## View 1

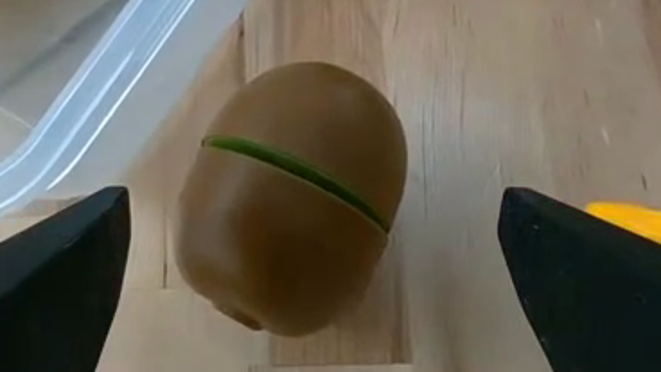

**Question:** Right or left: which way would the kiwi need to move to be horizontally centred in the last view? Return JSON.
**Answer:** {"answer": "right"}

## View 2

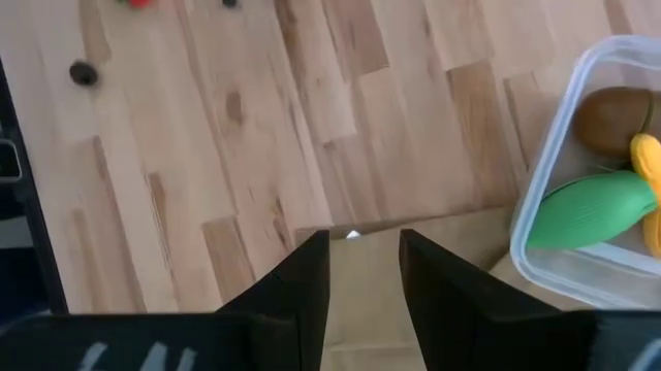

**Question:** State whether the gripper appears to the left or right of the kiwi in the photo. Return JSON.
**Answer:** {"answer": "left"}

